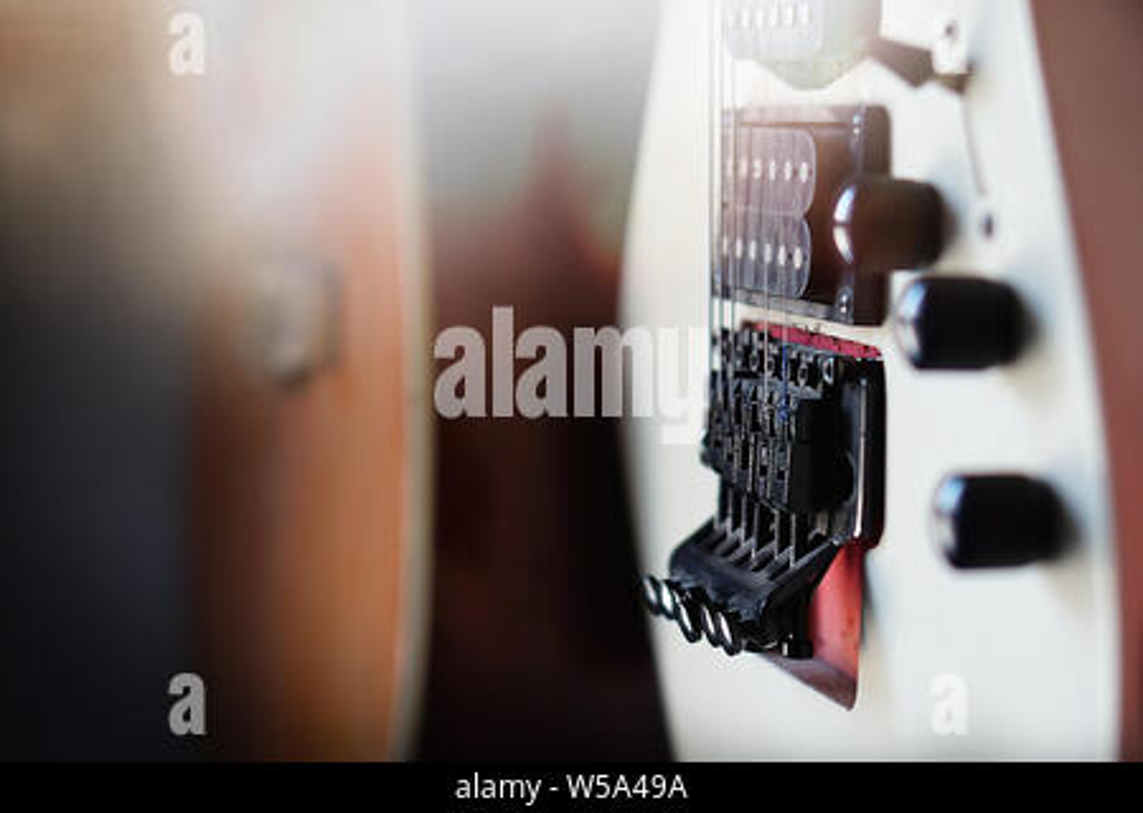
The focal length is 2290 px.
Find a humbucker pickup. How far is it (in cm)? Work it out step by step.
Location: (796, 209)
Edge pixels: (798, 107), (798, 313)
Apparent size = 313 - 107 = 206 px
Physical size ≈ 4.3 cm
Depth = focal length × physical size / apparent size = 2290 × 4.3 / 206 = 47.8 cm
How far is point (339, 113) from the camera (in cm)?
58.9
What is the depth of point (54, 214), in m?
0.573
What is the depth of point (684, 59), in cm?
55.5
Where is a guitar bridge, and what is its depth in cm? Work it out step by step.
Location: (778, 489)
Edge pixels: (730, 654), (826, 336)
Apparent size = √((826 - 730)² + (654 - 336)²) = 332 px
Physical size ≈ 7.1 cm
Depth = focal length × physical size / apparent size = 2290 × 7.1 / 332 = 49.0 cm
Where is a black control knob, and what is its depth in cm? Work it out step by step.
Location: (996, 522)
Edge pixels: (933, 519), (1062, 524)
Apparent size = √((1062 - 933)² + (524 - 519)²) = 129 px
Physical size ≈ 2.4 cm
Depth = focal length × physical size / apparent size = 2290 × 2.4 / 129 = 42.6 cm
